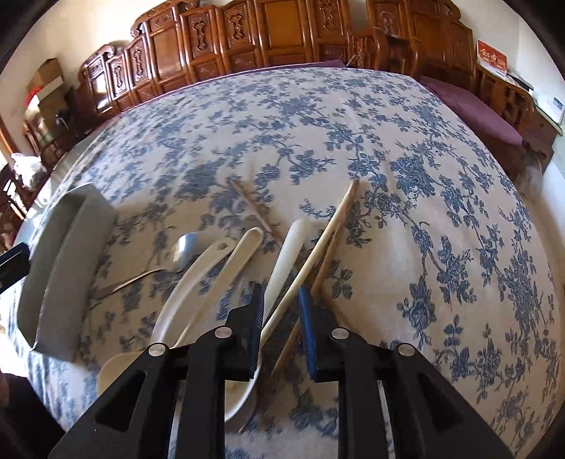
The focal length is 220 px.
What's the distance from my viewpoint to pixel (218, 313)? A rough figure will do. Reply in plain English. Relative to the camera, pixel (218, 313) sits at a depth of 0.14 m.
What's the distance from my viewpoint to pixel (274, 76)? A rough figure will do. Reply in plain English. Relative to the camera, pixel (274, 76) sits at a depth of 0.42 m.
What's the distance from my viewpoint to pixel (455, 163)? A rough figure will do. Reply in plain English. Relative to the camera, pixel (455, 163) sits at a depth of 0.20 m.
What's the distance from my viewpoint to pixel (438, 311)? A rough figure will do. Reply in plain English. Relative to the camera, pixel (438, 311) sits at a depth of 0.12 m.
What's the distance from my viewpoint to pixel (315, 325)? A rough figure will do. Reply in plain English. Relative to the camera, pixel (315, 325) sits at a depth of 0.08 m.
What's the distance from my viewpoint to pixel (286, 310)? A rough figure will do. Reply in plain English. Relative to the camera, pixel (286, 310) sits at a depth of 0.14 m.
How far from the camera would you say pixel (361, 303) is? A rough figure will do. Reply in plain English. In this image, the depth of pixel (361, 303) is roughly 0.13 m.
How much distance lies between pixel (438, 311) and pixel (274, 76), point to point? A rough figure will do. Reply in plain English. The segment joining pixel (438, 311) and pixel (274, 76) has a length of 0.56 m.
